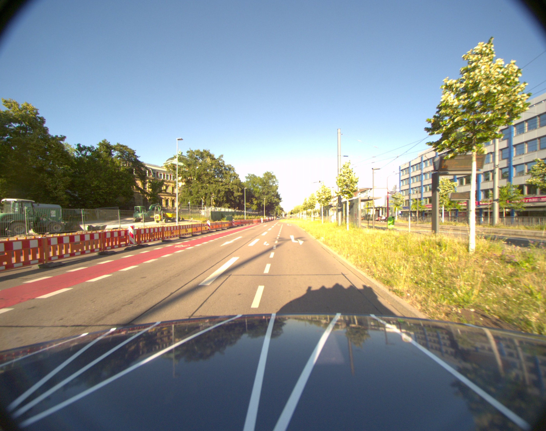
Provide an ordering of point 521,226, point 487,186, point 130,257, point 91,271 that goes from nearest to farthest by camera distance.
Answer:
point 91,271 < point 130,257 < point 521,226 < point 487,186

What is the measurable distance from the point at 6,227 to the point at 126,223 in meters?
18.0

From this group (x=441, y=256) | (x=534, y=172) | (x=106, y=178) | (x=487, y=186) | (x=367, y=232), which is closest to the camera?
(x=441, y=256)

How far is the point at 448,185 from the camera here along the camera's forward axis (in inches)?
917

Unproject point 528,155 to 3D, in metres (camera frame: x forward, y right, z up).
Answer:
(29.32, 38.95, 9.55)

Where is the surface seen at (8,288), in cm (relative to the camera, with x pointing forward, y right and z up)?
(511, -708, -188)

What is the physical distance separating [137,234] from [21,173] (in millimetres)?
32558

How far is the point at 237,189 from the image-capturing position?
6057cm

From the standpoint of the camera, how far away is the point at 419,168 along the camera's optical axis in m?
54.0

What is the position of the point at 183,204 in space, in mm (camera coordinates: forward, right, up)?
(66374, -31227, 4437)

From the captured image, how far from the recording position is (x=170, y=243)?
43.4 feet

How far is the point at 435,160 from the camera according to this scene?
810cm

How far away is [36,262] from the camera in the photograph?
780 cm

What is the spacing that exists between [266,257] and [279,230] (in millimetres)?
13141

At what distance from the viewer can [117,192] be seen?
34.6m

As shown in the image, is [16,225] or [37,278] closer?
[37,278]

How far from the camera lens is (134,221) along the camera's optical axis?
99.8ft

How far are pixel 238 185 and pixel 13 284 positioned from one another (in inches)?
2305

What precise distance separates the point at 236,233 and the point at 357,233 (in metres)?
11.9

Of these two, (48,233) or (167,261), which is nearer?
(167,261)

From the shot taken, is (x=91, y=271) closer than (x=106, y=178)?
Yes

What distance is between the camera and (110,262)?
7762mm

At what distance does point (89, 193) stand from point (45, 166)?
19.1ft
